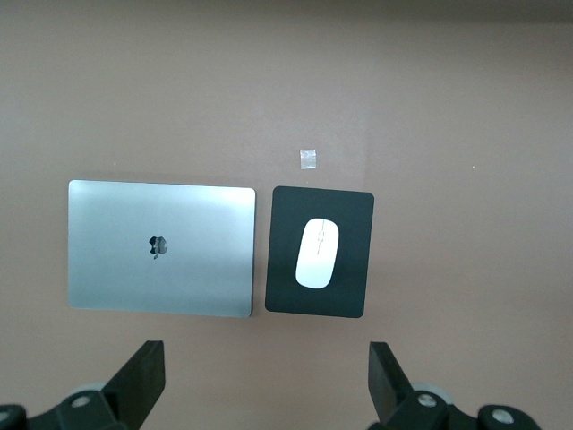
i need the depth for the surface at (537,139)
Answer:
0.545 m
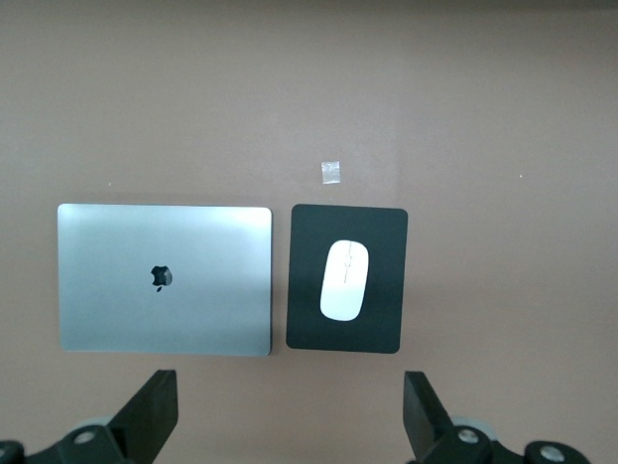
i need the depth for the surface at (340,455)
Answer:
0.556 m
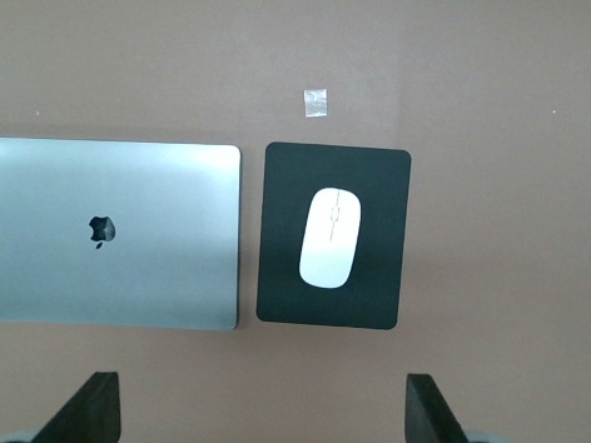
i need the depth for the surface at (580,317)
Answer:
0.558 m
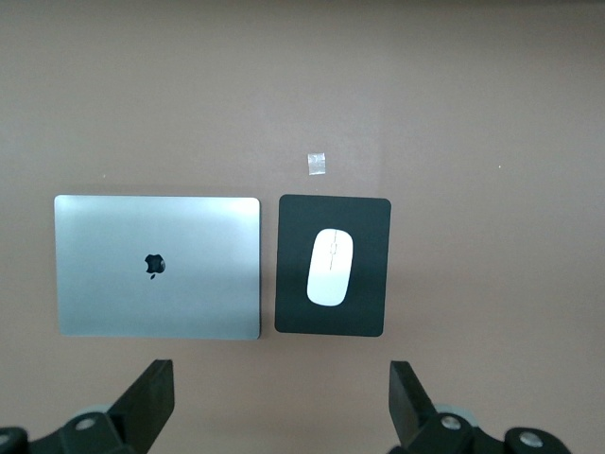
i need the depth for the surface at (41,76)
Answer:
0.532 m
